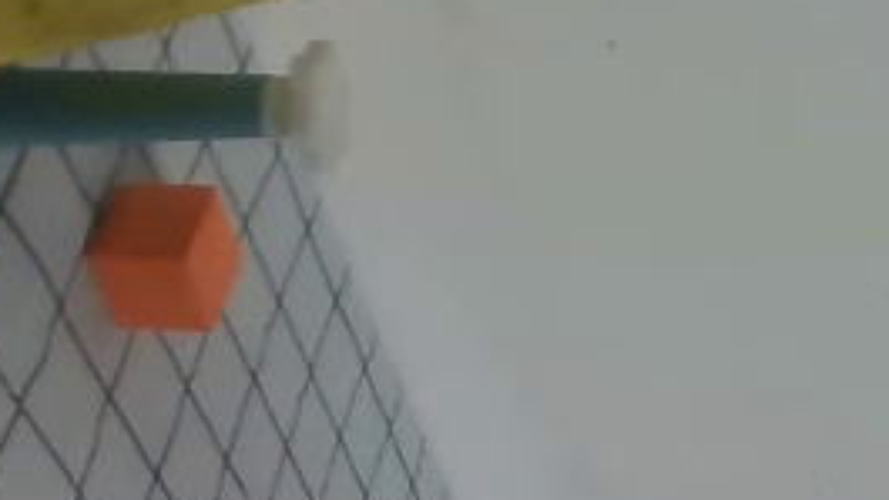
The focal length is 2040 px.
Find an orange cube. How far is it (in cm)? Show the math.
Pixel: (162, 253)
Edges: (88, 251), (239, 261)
Span in the image = √((239 − 88)² + (261 − 251)²) = 151 px
True span ≈ 5.3 cm
Distance from the camera = focal length × true span ÷ span in the image = 2040 × 5.3 ÷ 151 = 71.6 cm
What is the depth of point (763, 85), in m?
0.834
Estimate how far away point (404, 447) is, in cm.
103.7
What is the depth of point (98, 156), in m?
0.738
